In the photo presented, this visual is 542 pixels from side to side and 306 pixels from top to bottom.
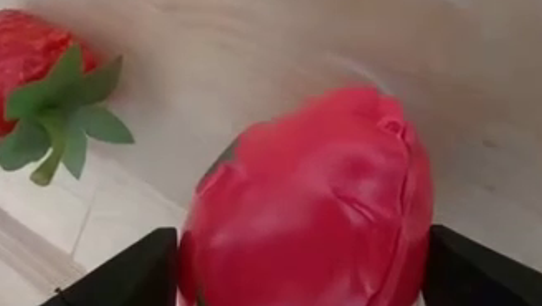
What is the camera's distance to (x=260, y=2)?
0.111m

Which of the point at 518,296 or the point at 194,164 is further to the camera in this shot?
the point at 194,164

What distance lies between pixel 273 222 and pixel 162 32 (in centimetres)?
5.5

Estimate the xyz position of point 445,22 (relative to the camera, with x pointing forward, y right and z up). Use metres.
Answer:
(0.103, 0.033, 0.025)

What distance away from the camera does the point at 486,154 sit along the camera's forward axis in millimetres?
111

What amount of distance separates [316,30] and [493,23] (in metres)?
0.033

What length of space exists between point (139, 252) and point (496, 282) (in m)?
0.056

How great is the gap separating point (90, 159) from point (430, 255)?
3.55 inches

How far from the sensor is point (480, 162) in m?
0.113

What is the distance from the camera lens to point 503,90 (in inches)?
4.14

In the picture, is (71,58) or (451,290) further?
(71,58)

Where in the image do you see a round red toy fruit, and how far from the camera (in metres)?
[313, 262], 0.089 metres

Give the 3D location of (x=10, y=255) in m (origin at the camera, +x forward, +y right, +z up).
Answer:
(0.168, -0.084, -0.033)

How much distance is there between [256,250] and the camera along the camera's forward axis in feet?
0.295

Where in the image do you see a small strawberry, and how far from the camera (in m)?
(22, 80), 0.114 m

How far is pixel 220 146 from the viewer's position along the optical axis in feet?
0.420

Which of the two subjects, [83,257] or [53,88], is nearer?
[53,88]

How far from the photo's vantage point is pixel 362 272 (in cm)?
8.9

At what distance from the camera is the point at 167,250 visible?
9.2cm
